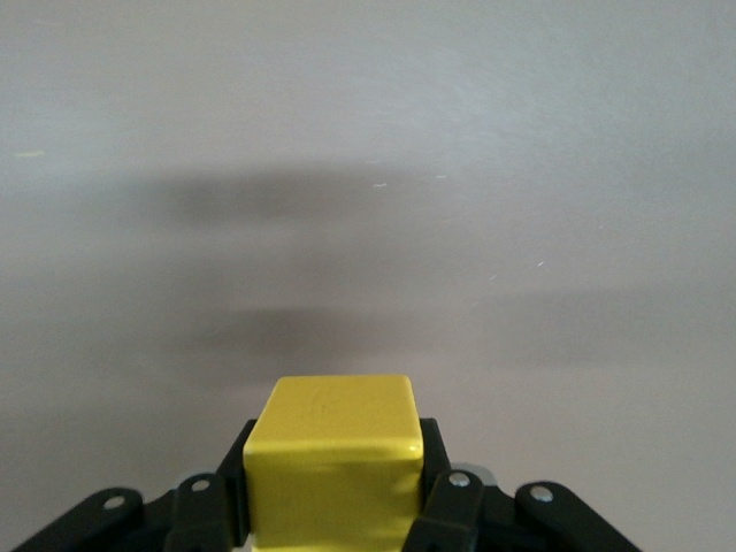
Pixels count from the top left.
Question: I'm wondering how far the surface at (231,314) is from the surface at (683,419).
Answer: Roughly 319 millimetres.

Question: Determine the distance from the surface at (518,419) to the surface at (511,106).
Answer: About 205 millimetres apart.

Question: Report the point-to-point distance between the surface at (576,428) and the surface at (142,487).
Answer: Looks like 317 millimetres.

